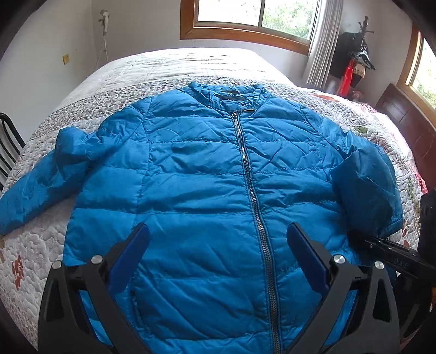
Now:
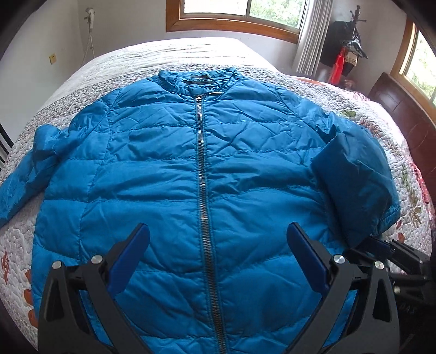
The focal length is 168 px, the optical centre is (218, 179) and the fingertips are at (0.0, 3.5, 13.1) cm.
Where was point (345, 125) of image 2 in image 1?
[361, 144]
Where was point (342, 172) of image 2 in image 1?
[354, 187]
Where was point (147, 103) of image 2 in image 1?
[183, 115]
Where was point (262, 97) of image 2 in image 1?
[290, 116]
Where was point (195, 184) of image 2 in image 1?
[247, 198]
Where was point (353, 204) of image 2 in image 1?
[362, 215]
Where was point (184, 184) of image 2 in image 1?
[239, 198]
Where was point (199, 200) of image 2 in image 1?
[253, 213]
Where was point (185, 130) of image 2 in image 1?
[229, 146]
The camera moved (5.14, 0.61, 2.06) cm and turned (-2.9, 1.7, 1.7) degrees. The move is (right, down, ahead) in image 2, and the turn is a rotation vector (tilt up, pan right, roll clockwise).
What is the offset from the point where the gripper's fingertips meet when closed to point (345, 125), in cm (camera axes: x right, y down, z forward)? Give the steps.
Match in image 1: (361, 144)
Lens distortion: too large to triangulate
Depth ≈ 20.4 cm
Right of the camera ≈ 20.6 cm
Down from the camera ≈ -8.7 cm
From the fingertips = (right, down, depth) − fingertips = (20.6, -8.7, 20.4) − (0.0, 3.5, 13.1) = (20.6, -12.2, 7.3) cm
Would closing now pinch that exact spot? no
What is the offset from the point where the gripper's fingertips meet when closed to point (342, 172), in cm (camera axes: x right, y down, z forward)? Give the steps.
Match in image 1: (354, 187)
Lens distortion: too large to triangulate
Depth ≈ 14.4 cm
Right of the camera ≈ 13.3 cm
Down from the camera ≈ -0.8 cm
From the fingertips = (right, down, depth) − fingertips = (13.3, -0.8, 14.4) − (0.0, 3.5, 13.1) = (13.3, -4.3, 1.3) cm
Would closing now pinch that exact spot? no
